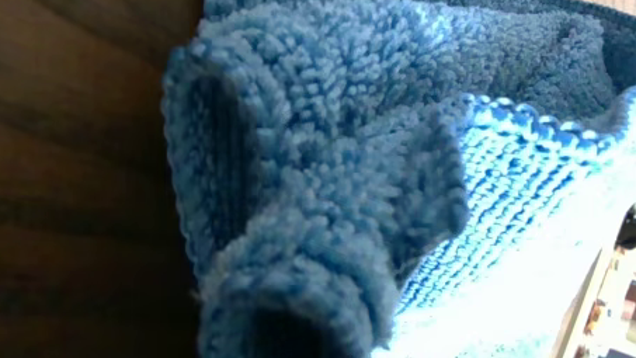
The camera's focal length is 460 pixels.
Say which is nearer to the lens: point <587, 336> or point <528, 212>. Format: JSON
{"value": "point <528, 212>"}
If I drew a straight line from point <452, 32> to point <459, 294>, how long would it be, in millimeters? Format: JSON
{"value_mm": 50}
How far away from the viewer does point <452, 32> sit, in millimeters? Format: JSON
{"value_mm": 85}
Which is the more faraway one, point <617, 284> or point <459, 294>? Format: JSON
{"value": "point <617, 284>"}
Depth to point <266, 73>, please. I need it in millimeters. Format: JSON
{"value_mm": 59}
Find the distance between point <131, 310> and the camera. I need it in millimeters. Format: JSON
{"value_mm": 65}
